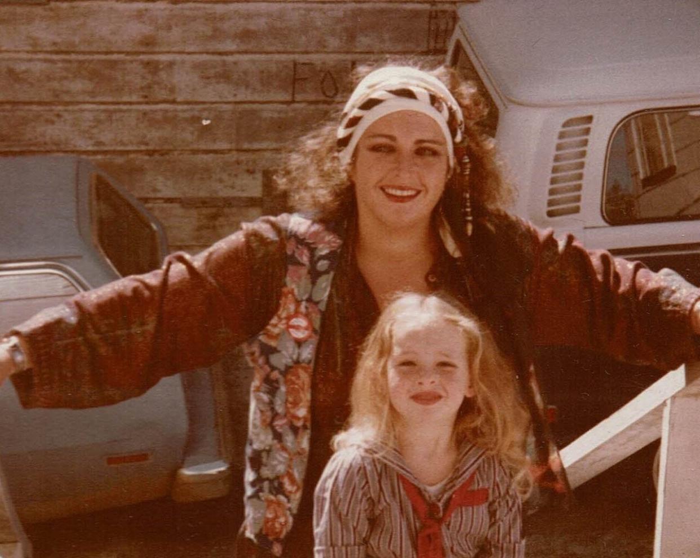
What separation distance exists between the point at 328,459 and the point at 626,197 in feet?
8.09

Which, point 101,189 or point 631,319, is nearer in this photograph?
point 631,319

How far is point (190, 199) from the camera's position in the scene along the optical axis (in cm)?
638

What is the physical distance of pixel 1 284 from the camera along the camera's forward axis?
12.5 ft

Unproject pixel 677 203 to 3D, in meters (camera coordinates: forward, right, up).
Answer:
(4.31, 1.24, 0.29)

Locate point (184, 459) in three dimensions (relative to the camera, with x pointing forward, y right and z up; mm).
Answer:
(3904, -570, -620)

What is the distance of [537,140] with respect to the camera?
426 centimetres

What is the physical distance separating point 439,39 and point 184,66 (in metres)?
1.39

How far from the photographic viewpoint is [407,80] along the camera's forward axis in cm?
220

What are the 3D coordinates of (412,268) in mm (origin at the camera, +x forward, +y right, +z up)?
(2254, 125, 20)

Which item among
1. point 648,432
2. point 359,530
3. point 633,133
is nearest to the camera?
point 359,530

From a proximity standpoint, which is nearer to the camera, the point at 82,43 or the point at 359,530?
the point at 359,530

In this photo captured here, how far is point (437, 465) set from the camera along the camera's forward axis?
79.6 inches

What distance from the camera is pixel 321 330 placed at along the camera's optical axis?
2.16 meters

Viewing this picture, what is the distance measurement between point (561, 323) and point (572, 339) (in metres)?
0.04

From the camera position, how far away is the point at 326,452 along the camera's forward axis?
2186 mm

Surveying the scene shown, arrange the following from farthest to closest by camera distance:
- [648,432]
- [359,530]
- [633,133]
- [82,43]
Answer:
[82,43]
[633,133]
[648,432]
[359,530]

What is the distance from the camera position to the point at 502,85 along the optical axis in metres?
4.42

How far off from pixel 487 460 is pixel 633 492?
9.08 ft

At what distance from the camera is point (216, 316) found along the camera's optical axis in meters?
2.13

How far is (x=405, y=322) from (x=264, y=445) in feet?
1.29

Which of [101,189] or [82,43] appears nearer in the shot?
[101,189]

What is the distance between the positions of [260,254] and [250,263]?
1.0 inches
